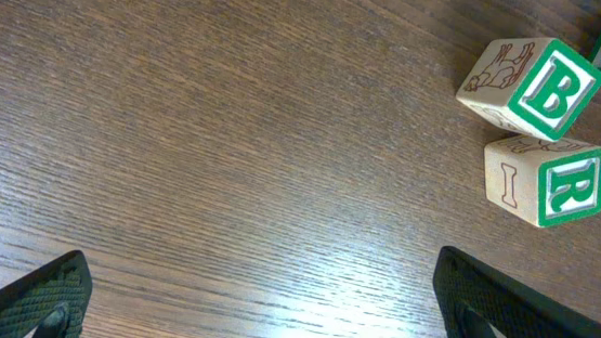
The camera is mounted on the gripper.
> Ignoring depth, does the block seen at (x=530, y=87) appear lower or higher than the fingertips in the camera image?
In the camera image, the block seen at (x=530, y=87) appears higher than the fingertips.
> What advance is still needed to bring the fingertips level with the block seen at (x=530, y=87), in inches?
Looks like 2.2 in.
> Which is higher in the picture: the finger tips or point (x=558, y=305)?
In the picture, the finger tips appear higher than point (x=558, y=305).
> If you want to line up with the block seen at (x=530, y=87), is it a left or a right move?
The block seen at (x=530, y=87)? right.
